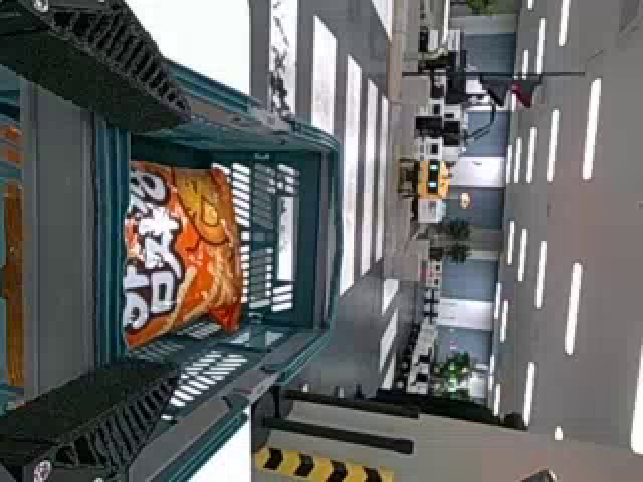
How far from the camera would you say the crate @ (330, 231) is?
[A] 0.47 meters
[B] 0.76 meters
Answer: [A]
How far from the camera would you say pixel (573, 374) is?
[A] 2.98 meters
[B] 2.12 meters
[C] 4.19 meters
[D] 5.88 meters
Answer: [D]
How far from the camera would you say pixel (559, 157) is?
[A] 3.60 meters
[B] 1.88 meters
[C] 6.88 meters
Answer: [C]
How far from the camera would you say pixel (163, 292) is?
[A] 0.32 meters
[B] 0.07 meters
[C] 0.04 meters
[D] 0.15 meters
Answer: [A]
